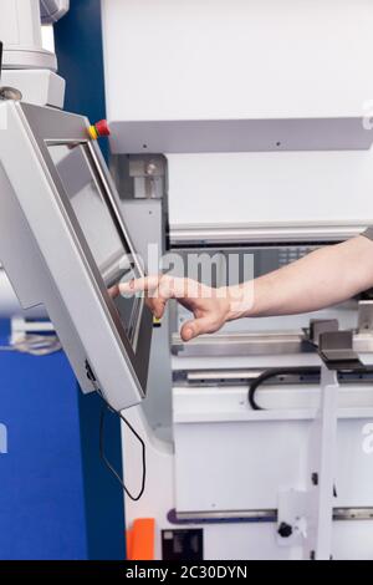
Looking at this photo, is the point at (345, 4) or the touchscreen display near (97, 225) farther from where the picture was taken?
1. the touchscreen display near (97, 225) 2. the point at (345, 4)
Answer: 2. the point at (345, 4)
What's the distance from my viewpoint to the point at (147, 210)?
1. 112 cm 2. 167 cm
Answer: 2. 167 cm
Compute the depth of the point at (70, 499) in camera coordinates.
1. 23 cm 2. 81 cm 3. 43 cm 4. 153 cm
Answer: 4. 153 cm
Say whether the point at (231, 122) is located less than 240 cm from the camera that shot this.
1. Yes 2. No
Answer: 1. Yes
